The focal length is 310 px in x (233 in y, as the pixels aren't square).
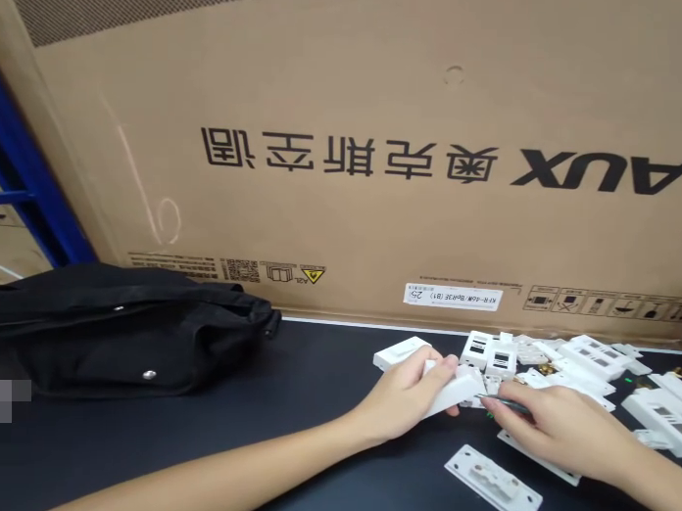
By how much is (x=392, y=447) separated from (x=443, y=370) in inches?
4.28

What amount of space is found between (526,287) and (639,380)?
22.0cm

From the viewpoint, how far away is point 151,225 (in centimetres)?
49.6

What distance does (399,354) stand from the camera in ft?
1.188

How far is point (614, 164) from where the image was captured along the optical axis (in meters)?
0.329

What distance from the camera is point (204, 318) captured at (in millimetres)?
357

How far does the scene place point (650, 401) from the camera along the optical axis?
28.0 centimetres

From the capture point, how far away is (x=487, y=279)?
0.422 metres

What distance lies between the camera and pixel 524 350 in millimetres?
403

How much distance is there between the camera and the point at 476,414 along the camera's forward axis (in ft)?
0.978

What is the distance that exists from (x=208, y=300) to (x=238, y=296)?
0.034 meters

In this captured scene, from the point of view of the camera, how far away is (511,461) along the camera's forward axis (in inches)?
9.66

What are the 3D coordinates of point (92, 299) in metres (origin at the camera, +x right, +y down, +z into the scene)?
(-0.254, 0.065, 0.365)

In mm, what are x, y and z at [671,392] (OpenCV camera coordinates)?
(418, 228, 312)

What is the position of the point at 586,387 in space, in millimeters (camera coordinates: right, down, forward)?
(311, 220, 329)

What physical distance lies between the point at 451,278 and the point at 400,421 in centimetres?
26.6

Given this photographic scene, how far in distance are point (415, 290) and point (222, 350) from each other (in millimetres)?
268

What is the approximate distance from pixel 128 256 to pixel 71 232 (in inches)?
2.94
